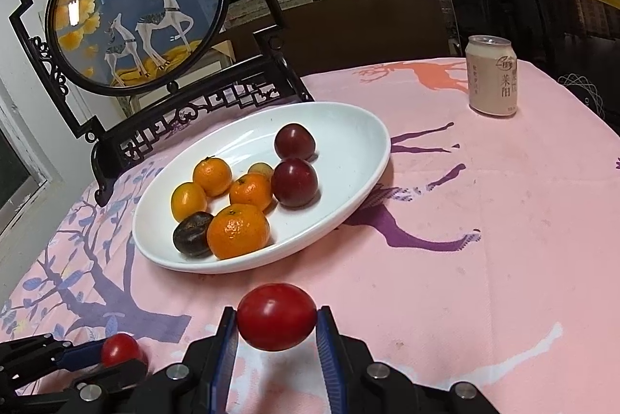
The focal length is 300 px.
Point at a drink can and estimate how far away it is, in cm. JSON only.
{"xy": [492, 61], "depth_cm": 20.7}
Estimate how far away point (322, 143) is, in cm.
29.9
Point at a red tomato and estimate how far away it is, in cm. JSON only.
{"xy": [276, 316], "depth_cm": 11.0}
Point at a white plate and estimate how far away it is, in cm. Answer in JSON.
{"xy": [350, 138], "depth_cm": 27.9}
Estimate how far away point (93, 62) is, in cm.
34.3
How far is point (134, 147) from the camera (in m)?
0.47
